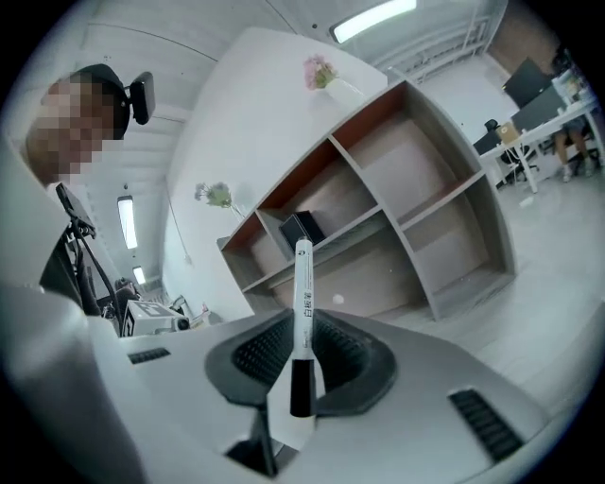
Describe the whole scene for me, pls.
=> Fisheye view of an office-like room with a white marker with a black cap held up front by the gripper. Behind it is a mostly empty grey shelf unit with a dark box in it and flowers on top. A person wearing a dark cap with a device on it is at the left, and desks with monitors are at the right.
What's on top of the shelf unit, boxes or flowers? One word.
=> Flowers
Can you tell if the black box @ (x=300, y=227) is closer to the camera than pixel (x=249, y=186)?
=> yes
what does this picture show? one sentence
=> A wrist or hand-held gripper camera view of a white marker in front of a grey shelf unit in an office-like room, with a person off to the left.
